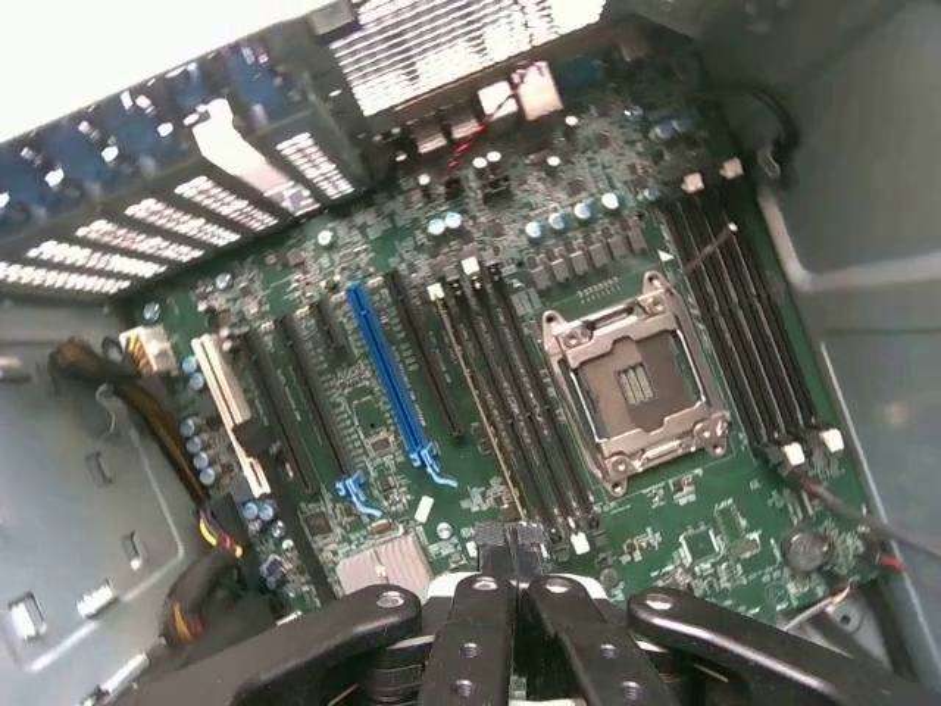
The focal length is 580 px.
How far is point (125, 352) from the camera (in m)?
0.268
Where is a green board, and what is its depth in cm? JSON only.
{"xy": [700, 522], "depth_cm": 30.2}
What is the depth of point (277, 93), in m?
0.184
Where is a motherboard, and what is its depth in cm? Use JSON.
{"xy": [544, 334], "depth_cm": 29.9}
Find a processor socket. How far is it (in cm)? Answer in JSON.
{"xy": [632, 374], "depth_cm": 29.8}
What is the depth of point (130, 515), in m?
0.256
